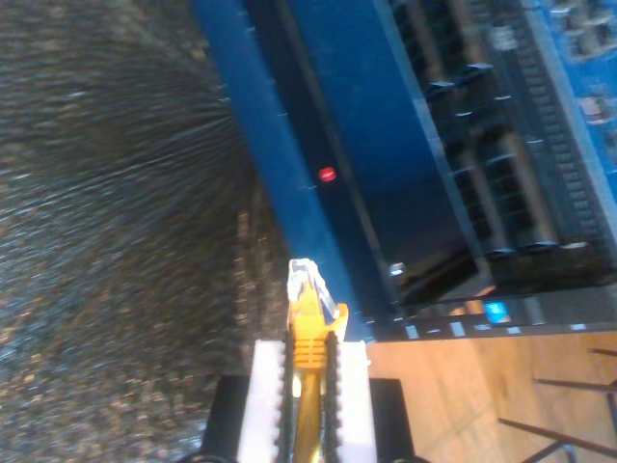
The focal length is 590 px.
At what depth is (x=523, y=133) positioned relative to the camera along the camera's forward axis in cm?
33.9

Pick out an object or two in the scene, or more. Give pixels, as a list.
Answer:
- cable (307, 340)
- clear plug (310, 282)

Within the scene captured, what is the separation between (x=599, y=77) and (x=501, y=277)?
13.4 cm

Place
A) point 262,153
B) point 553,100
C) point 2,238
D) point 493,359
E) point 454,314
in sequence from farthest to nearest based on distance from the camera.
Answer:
point 493,359, point 262,153, point 454,314, point 553,100, point 2,238

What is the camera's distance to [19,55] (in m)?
0.324

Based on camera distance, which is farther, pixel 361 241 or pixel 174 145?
pixel 361 241

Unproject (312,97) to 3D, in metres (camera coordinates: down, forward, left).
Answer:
(-0.104, 0.464, 0.002)

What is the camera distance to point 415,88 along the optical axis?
0.381 meters

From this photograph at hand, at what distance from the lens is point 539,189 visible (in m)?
0.343

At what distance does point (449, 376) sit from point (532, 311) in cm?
131.6

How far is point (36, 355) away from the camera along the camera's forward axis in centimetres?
29.7

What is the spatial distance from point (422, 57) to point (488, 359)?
1.500 metres

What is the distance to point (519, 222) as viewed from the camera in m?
0.358

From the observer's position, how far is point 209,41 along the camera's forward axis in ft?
1.366

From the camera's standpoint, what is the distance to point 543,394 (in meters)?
1.857

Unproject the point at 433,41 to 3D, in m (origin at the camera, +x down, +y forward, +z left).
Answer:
(-0.115, 0.362, -0.072)

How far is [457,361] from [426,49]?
139.6 cm

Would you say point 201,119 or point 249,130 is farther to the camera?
point 249,130
